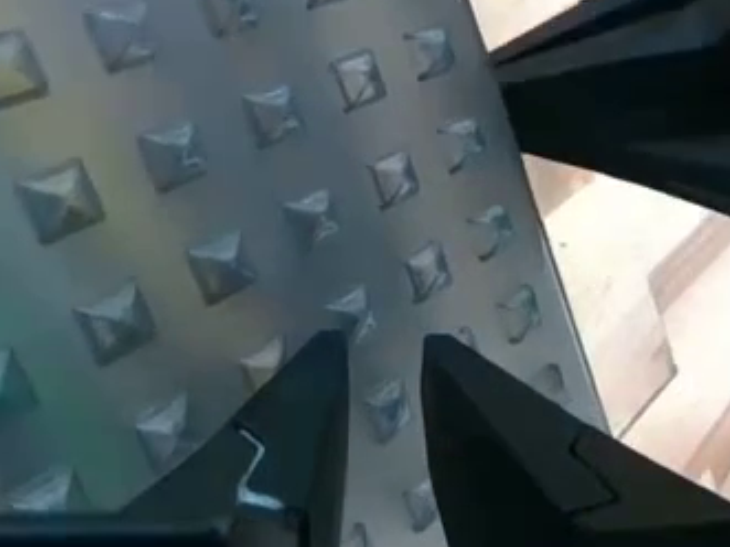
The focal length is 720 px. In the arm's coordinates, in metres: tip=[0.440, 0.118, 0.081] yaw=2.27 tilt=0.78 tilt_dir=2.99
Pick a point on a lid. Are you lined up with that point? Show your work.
Lid: pixel (115, 166)
Spot straight below the gripper: (297, 359)
Offset right in the picture ≈ -0.034 m
Offset up in the picture ≈ 0.031 m
Picture right, in the arm's axes = (cos(yaw), sin(yaw)) = (cos(2.27), sin(2.27)) = (-0.644, 0.765)
Picture up, in the arm's axes = (-sin(yaw), cos(yaw)) = (-0.765, -0.644)
Move = offset right × picture right + offset up × picture up = -0.034 × (-0.644, 0.765) + 0.031 × (-0.765, -0.644) = (-0.002, -0.046) m
Target = tip + move = (0.440, 0.118) + (-0.002, -0.046) = (0.438, 0.072) m
Length of the move = √((-0.002)² + (-0.046)²) = 0.046 m
Lined up (within 0.02 m)? 0.046 ≥ 0.02, so no
